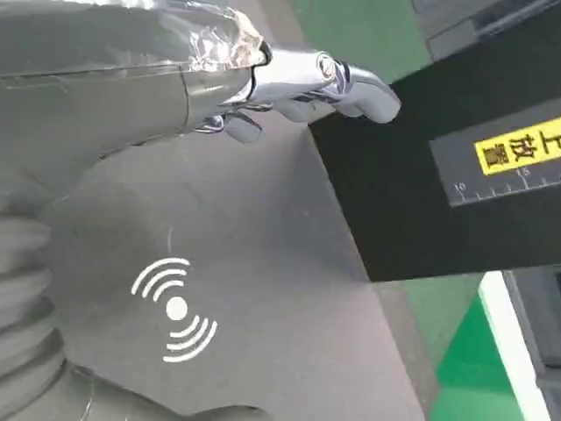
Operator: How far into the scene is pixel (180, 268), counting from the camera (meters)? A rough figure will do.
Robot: Along the camera's viewing axis, pixel (180, 268) is 0.19 meters out.
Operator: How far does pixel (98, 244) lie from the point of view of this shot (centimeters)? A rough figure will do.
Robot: Pixel (98, 244) lies at roughly 17 centimeters from the camera.
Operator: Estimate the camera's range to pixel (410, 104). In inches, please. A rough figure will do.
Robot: In this image, the depth of pixel (410, 104) is roughly 9 inches.
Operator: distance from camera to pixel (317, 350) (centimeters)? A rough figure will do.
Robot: Along the camera's viewing axis, pixel (317, 350) is 25 centimeters out.
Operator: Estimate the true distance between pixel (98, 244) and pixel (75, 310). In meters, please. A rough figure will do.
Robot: The actual distance between pixel (98, 244) and pixel (75, 310) is close to 0.03 meters.
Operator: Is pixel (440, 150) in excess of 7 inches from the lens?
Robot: yes
